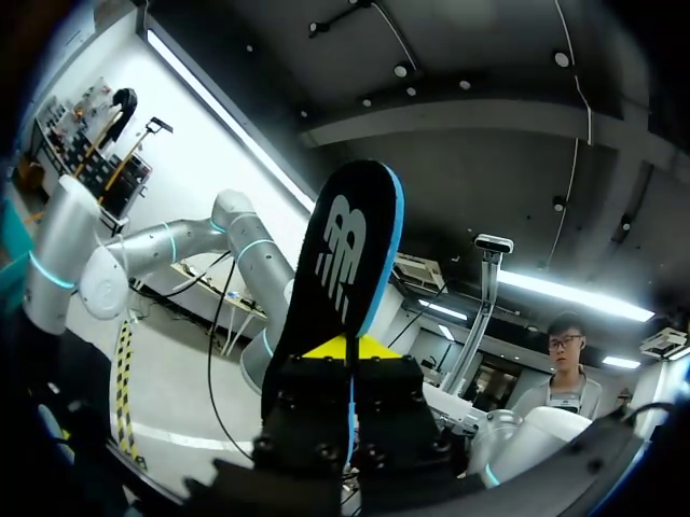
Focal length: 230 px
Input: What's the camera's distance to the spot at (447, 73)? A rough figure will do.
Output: 135 centimeters
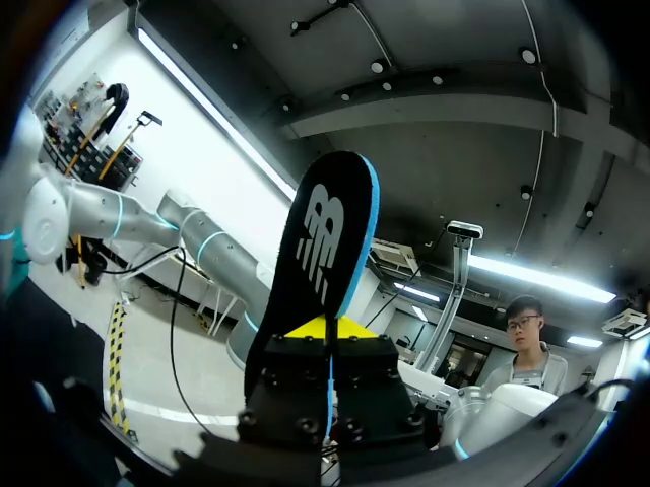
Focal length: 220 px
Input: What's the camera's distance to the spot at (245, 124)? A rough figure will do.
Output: 252 centimeters
